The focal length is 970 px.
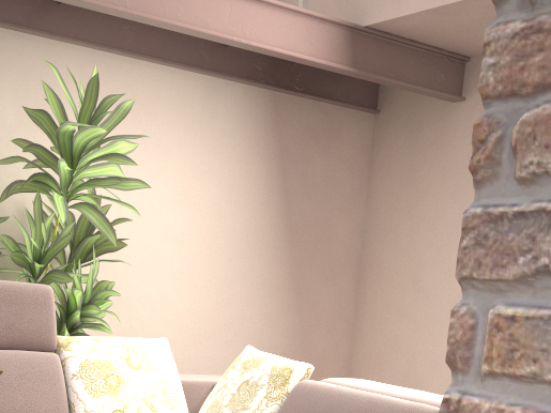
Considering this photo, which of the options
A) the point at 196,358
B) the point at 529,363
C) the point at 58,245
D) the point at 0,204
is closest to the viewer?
the point at 529,363

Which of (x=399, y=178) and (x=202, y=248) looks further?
(x=399, y=178)

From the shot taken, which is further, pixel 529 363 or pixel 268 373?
pixel 268 373

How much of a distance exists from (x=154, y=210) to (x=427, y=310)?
1530 millimetres

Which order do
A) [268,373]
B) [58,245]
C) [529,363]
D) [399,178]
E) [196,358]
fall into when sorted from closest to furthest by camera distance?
[529,363] → [268,373] → [58,245] → [196,358] → [399,178]

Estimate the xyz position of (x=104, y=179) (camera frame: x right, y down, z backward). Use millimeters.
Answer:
(-687, -97, -4137)

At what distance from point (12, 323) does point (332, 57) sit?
201cm

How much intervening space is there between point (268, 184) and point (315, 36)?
954mm

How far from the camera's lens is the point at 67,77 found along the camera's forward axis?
4931 mm

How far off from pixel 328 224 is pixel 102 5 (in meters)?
1.98

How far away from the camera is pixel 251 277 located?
5.45 meters

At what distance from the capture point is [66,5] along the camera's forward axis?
4926mm

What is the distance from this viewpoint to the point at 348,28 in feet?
16.2

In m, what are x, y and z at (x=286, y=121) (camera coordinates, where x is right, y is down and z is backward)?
(0.06, -0.43, -5.59)

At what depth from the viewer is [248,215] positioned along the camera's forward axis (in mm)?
5447

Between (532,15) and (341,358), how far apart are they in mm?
5045

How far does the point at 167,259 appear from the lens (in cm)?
517

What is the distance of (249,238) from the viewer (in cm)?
545

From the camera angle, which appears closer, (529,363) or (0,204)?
(529,363)

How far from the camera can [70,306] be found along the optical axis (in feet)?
14.1

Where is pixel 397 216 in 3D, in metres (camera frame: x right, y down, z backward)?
(0.68, 0.06, -5.63)

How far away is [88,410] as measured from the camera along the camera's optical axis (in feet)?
12.1

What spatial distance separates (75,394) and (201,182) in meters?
1.81
